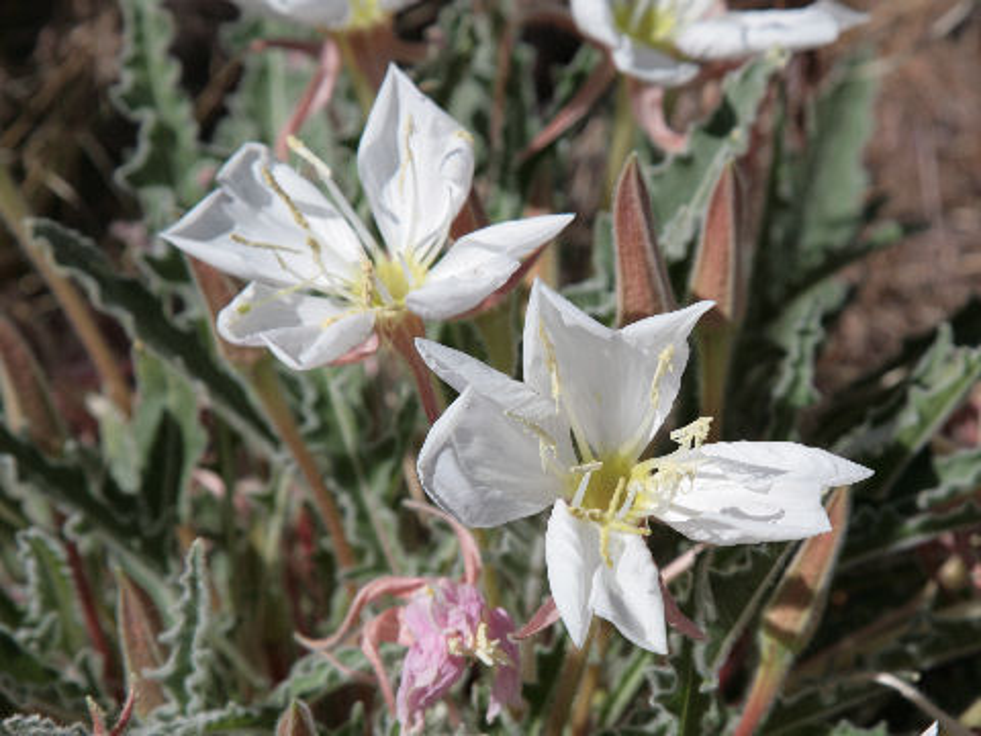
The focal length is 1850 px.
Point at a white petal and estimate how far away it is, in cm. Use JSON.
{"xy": [759, 493], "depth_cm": 26.5}
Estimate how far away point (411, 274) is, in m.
0.295
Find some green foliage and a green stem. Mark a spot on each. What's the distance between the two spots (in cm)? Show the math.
Green foliage: at (152, 324), depth ≈ 34.5 cm
Green stem: at (301, 456), depth ≈ 32.4 cm
Offset across the image ≈ 3.8 cm
Depth offset = 34.5 - 32.4 = 2.1 cm
Distance = √(offset across the image² + depth offset²) = √(3.8² + 2.1²) = 4.3 cm
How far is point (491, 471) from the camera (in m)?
0.261
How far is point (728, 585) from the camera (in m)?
0.292
